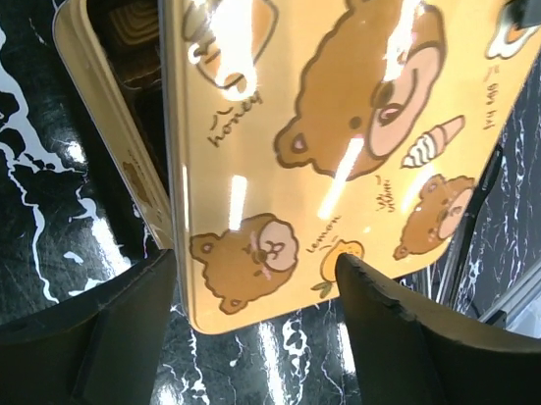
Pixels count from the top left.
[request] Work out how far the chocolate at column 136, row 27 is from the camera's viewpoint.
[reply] about 17.6 cm
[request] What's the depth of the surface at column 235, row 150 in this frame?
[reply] about 14.8 cm
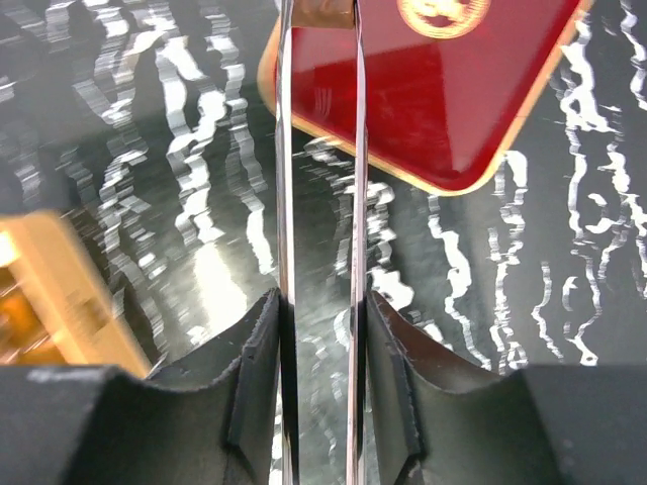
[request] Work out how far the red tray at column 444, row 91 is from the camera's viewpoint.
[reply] about 27.3 cm
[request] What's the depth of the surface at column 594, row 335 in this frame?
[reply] about 30.8 cm
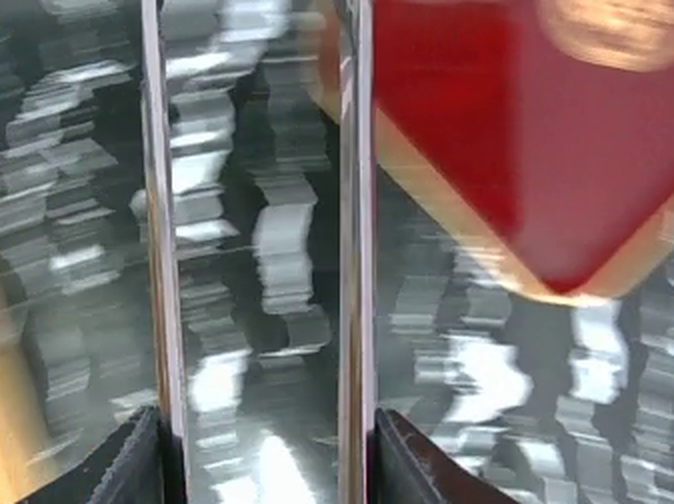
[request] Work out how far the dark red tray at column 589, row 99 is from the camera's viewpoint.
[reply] about 36.1 cm
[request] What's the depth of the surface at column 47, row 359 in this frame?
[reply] about 34.4 cm
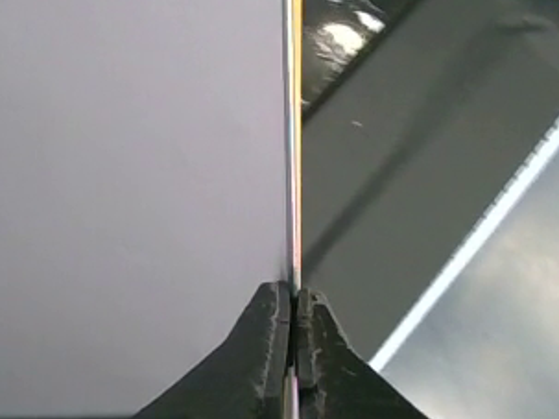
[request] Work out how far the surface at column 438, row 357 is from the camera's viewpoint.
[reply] about 41.7 cm
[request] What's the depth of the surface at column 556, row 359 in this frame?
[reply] about 45.1 cm
